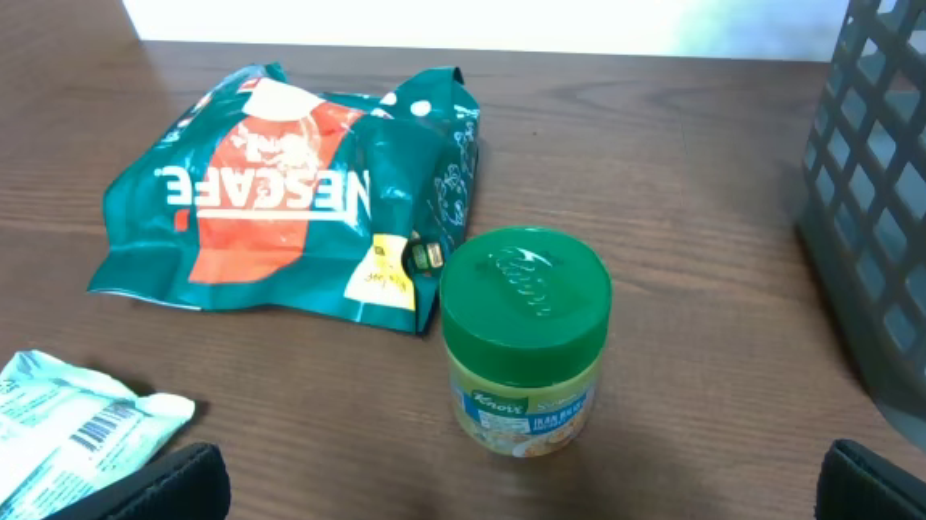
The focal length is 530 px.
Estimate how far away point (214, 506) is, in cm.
9.3
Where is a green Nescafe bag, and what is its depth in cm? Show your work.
Position in the image: (289, 192)
Endpoints: (128, 167), (467, 206)
Apparent size = √((467 - 128)² + (206 - 167)²) = 341 px
Real size ≈ 19.8 cm
Depth = focal length × real size / apparent size = 530 × 19.8 / 341 = 30.8 cm
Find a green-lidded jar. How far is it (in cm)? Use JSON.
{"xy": [525, 342], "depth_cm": 18.1}
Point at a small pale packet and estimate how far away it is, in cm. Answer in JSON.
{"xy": [45, 435], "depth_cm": 21.3}
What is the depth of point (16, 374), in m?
0.232
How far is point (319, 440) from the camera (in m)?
0.247
